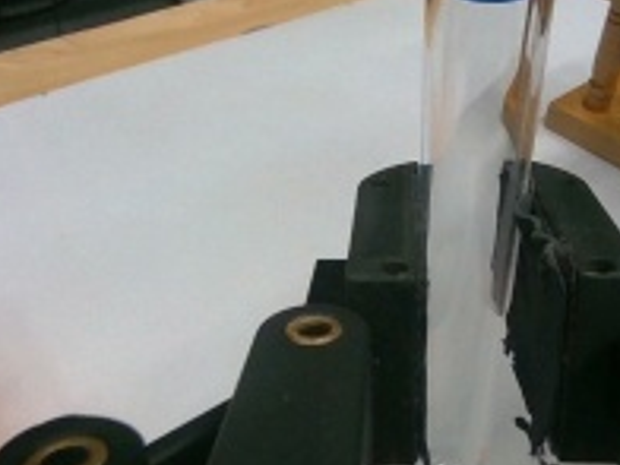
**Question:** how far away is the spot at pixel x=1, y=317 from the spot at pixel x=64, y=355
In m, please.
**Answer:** approx. 0.031 meters

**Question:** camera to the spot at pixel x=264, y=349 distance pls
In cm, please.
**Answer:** approx. 7.0 centimeters

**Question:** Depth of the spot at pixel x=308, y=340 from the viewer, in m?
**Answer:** approx. 0.071 meters

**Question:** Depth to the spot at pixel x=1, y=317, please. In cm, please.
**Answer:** approx. 26.2 centimeters

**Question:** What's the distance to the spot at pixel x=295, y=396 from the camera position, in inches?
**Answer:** approx. 2.5 inches

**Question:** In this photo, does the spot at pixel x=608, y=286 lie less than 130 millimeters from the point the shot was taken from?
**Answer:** yes

